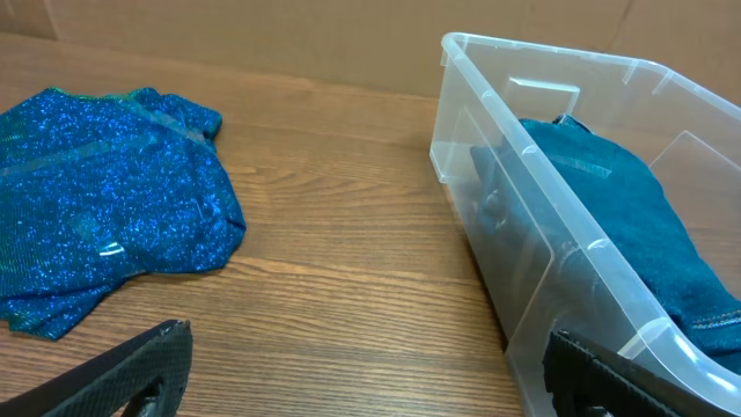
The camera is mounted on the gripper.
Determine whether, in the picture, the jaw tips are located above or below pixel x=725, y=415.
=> Above
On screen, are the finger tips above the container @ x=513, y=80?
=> No
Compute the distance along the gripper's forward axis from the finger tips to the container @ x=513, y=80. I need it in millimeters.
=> About 380 millimeters
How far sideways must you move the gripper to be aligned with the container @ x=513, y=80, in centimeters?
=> 16.2 centimeters to the right
